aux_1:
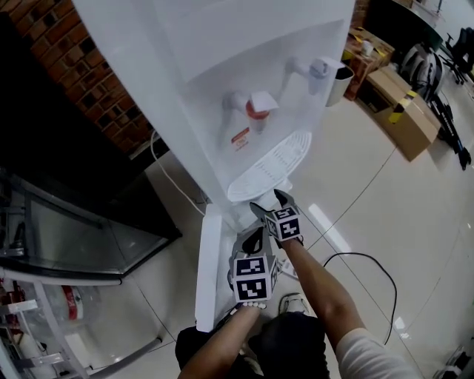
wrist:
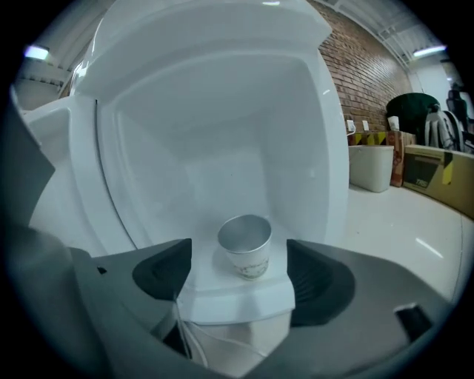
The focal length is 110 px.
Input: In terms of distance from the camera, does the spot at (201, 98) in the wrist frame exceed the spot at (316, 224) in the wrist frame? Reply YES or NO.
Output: YES
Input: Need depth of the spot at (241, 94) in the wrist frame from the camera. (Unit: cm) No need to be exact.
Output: It's roughly 17 centimeters from the lens.
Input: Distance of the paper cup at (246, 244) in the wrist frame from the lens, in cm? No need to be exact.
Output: 15 centimeters or so.
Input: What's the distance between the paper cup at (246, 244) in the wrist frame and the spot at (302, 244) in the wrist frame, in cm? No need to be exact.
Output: Close to 10 centimeters.
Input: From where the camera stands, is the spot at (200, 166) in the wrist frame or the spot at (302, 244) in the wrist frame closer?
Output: Looks like the spot at (302, 244) in the wrist frame.
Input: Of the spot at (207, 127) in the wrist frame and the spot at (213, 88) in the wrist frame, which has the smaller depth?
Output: The spot at (213, 88) in the wrist frame is closer.
